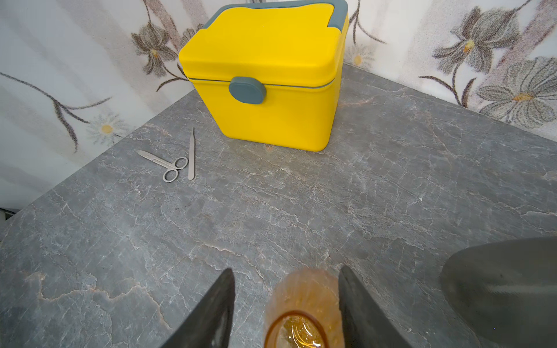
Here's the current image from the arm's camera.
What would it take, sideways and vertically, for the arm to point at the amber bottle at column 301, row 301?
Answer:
Right: 0.8 inches and down: 5.7 inches.
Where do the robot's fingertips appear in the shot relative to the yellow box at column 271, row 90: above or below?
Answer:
Below.
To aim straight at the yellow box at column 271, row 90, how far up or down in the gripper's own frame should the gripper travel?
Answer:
Up: 2.3 inches.
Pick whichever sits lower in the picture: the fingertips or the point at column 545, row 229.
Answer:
The fingertips.
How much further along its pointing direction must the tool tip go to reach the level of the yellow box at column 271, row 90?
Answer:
About 8.0 inches.
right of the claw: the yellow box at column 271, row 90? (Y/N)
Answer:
N.
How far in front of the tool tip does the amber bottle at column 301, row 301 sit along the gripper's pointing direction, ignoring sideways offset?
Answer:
About 3.1 inches.
